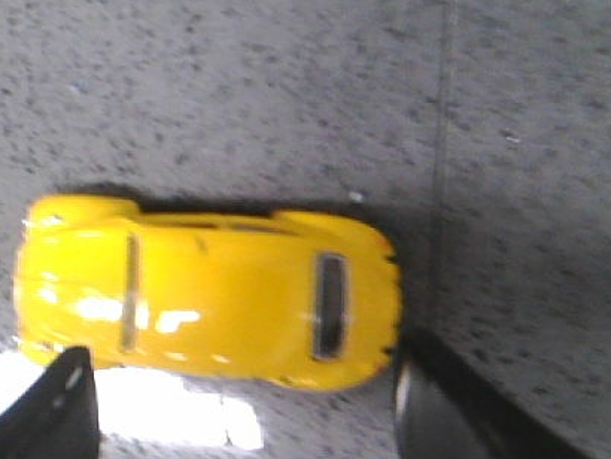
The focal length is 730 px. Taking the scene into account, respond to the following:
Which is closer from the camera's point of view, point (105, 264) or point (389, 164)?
point (105, 264)

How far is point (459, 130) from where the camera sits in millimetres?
219

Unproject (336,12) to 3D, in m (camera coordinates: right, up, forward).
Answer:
(0.009, 0.065, 0.218)

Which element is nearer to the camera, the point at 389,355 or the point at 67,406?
the point at 67,406

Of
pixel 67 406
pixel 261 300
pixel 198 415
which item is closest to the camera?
pixel 67 406

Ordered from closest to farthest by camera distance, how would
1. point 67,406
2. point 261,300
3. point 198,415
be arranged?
point 67,406 < point 261,300 < point 198,415

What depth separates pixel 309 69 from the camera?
0.22 metres

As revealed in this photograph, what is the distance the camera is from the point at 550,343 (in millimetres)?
219

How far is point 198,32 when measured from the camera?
21.7 cm

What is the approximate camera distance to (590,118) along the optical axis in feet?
0.72

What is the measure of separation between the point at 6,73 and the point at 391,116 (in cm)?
11.6

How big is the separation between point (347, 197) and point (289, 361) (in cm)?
5.8

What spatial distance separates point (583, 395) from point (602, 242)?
0.04 meters

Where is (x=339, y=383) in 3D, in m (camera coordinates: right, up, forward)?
(0.008, -0.039, 0.191)

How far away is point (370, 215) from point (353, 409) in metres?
0.06

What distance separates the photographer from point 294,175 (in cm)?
21.7

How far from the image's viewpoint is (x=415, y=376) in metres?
0.10

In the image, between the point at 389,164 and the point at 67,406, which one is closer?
the point at 67,406

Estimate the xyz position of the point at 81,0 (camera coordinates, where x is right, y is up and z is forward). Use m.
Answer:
(-0.068, 0.069, 0.215)

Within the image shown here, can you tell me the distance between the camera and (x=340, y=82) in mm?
218

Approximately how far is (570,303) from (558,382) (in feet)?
0.07

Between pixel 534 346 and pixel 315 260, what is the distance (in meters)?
0.07

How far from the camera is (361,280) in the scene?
0.630 feet
